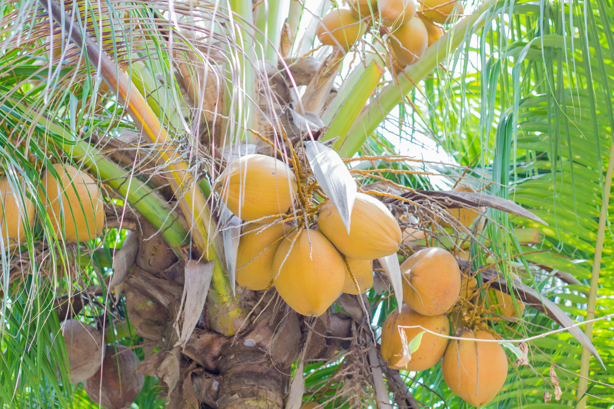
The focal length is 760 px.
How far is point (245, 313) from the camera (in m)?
2.345
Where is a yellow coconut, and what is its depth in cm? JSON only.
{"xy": [362, 229], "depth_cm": 183.1}
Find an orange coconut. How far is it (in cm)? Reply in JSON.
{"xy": [308, 273], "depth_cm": 184.4}
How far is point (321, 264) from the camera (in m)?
1.851
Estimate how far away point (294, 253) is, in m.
1.870
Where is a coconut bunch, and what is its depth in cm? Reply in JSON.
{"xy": [303, 233], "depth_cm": 189.0}
